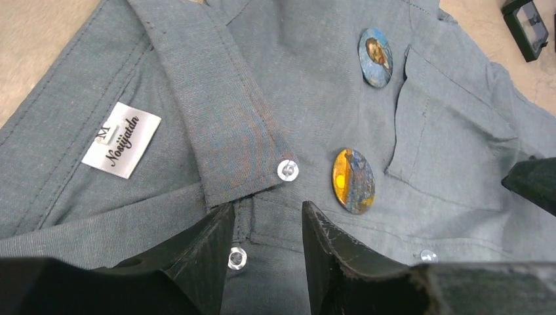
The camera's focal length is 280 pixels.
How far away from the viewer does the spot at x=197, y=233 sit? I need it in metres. 0.099
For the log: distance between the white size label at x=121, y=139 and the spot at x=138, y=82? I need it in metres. 0.030
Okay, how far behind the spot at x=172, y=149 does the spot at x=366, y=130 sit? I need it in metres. 0.062
